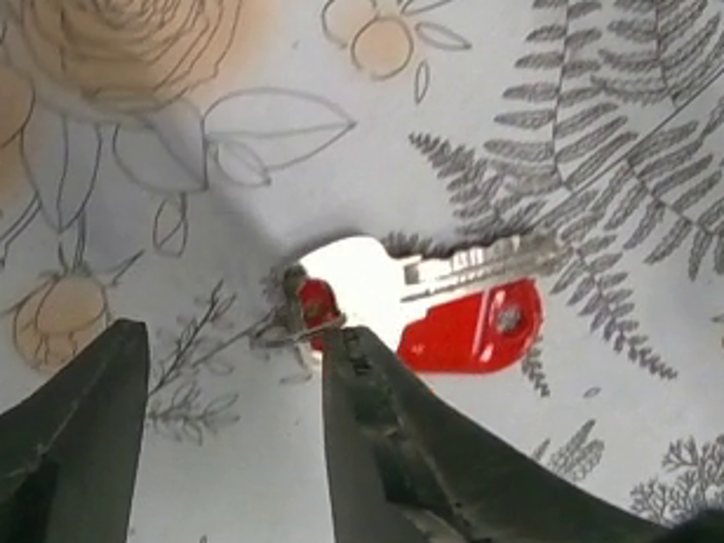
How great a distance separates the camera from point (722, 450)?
0.207m

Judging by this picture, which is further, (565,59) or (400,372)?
(565,59)

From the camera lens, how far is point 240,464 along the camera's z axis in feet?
0.566

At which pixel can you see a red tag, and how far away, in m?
(454,339), 0.176 m

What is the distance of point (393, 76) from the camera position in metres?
0.157

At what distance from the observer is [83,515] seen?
0.093 m

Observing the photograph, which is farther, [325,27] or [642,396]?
[642,396]

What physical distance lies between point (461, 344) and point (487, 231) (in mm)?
22

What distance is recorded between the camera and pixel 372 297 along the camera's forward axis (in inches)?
6.58

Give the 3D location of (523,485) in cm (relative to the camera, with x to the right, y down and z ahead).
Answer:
(1.4, 1.9, 8.6)

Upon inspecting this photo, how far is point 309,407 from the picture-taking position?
0.568 feet

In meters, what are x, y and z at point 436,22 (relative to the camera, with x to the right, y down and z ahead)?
(0.012, -0.042, 0.156)

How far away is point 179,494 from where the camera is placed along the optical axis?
17.1 cm

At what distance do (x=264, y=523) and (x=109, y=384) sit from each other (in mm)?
77

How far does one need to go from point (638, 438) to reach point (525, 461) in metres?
0.115

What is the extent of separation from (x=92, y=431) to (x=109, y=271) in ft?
0.190

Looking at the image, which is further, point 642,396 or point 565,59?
point 642,396

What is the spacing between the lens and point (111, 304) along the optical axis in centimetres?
15.5
